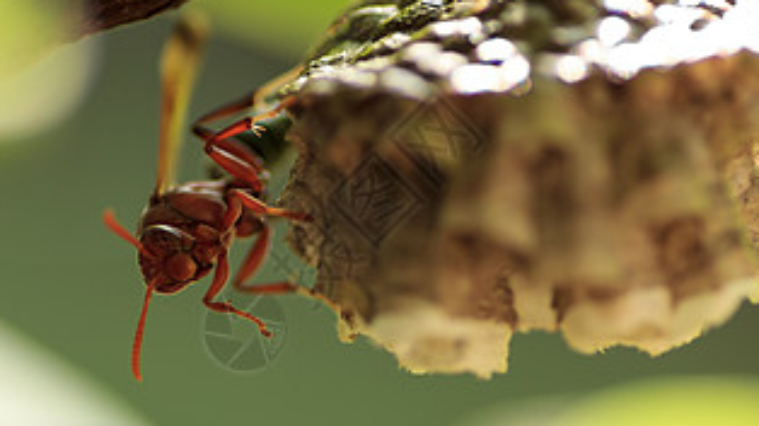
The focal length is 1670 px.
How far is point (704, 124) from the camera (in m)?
0.080
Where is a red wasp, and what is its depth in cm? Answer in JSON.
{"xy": [201, 206], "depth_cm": 11.3}
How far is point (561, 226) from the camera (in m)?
0.078
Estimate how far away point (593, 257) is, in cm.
7.8
